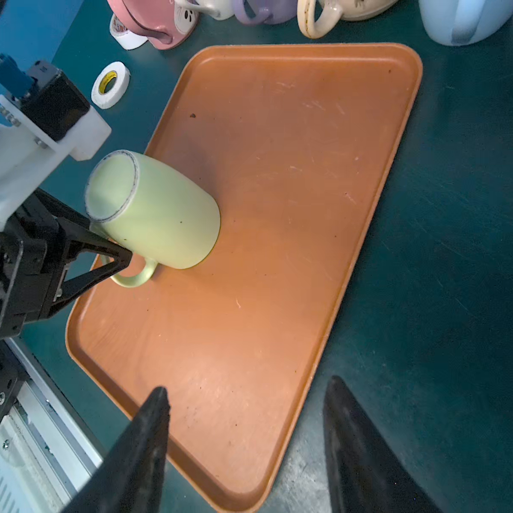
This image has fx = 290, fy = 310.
I need to line up with the mug @ 150,209. How far sideways?
(a) left by 2.6 inches
(b) right by 2.6 inches
(a) left by 2.6 inches
What's the approach-axis offset to the mug @ 150,209 from the fingertips?
(a) 3.0 inches
(b) 6.0 inches
(b) 6.0 inches
Right or left: which way to slide the gripper toward the orange tray @ 281,125?
(a) left
(b) right
(b) right
gripper cam: up or down to line up with the orange tray @ 281,125?
(a) down
(b) up
(b) up
depth of the orange tray @ 281,125
(a) 11.5 inches
(b) 8.2 inches
(a) 11.5 inches
